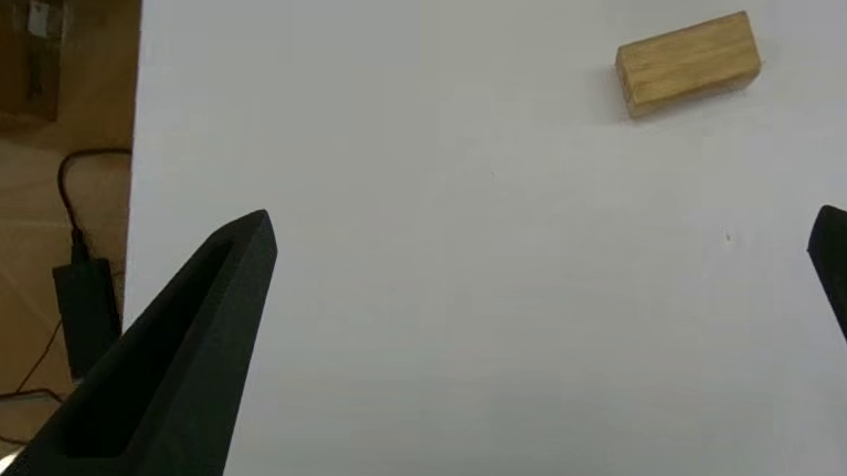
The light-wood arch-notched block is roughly 3.2 cm across.
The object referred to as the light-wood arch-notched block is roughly 6.4 cm long.
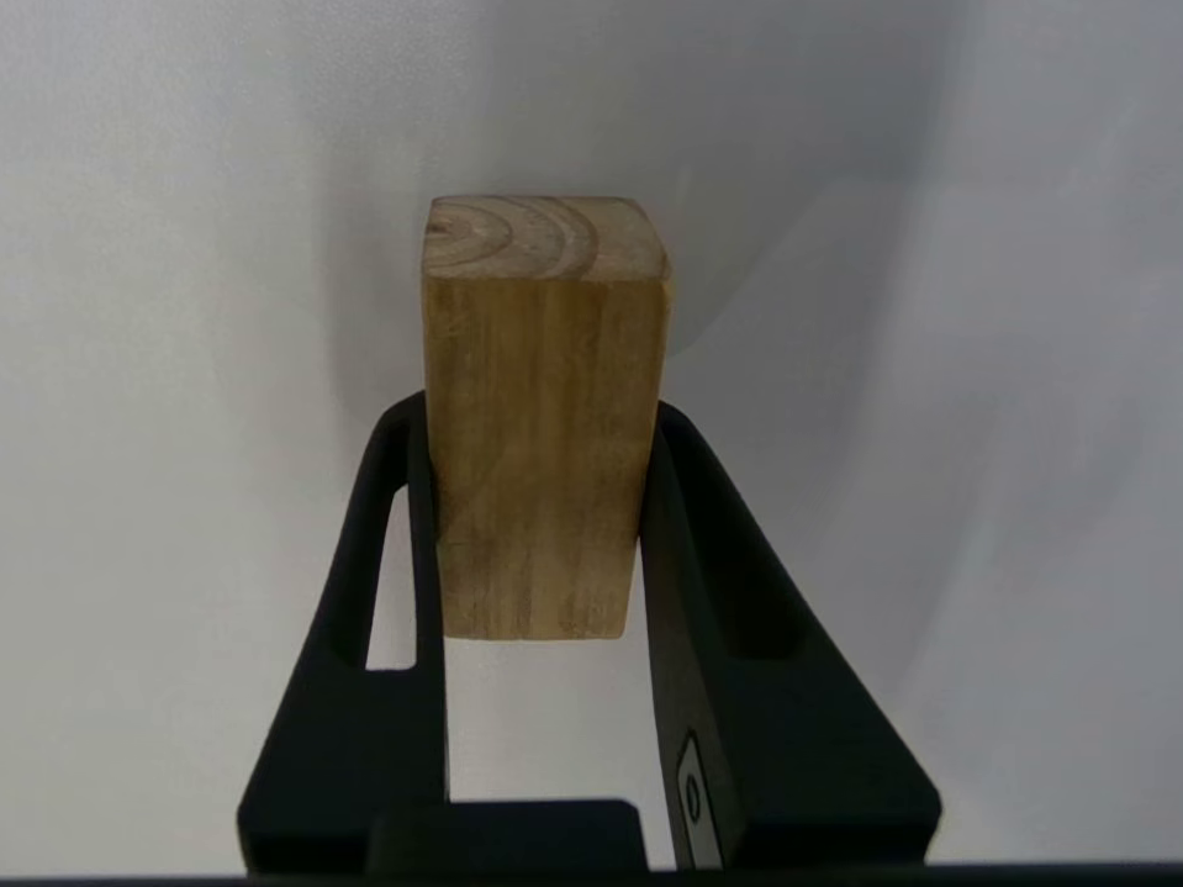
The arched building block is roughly 2.9 cm across.
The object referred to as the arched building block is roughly 6.6 cm long.
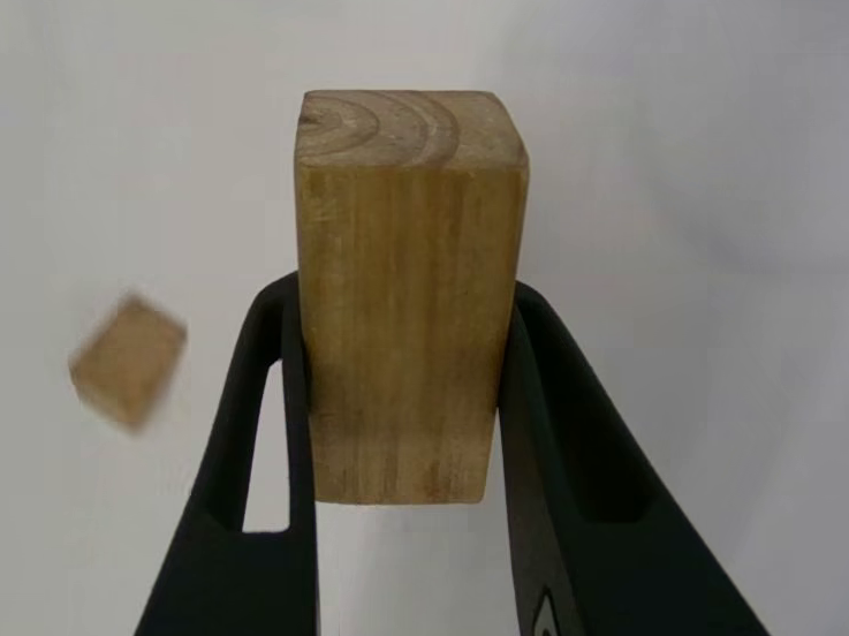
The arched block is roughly 2.9 cm across.
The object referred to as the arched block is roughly 6.5 cm long.
